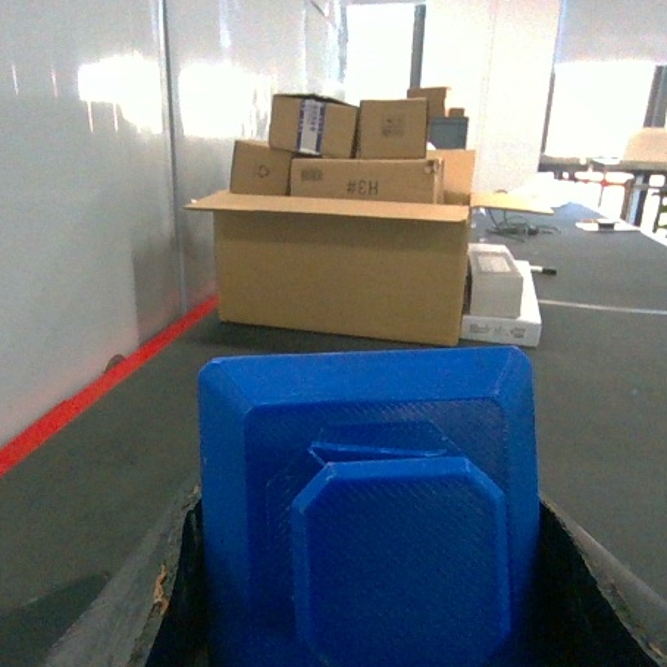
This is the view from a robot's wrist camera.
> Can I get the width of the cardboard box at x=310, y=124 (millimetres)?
99 millimetres
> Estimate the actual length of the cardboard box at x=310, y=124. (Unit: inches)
6.1 inches
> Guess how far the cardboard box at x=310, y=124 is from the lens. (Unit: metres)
1.078 metres
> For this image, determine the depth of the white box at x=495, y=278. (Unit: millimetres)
1085 millimetres
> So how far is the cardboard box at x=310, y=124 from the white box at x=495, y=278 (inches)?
17.3 inches
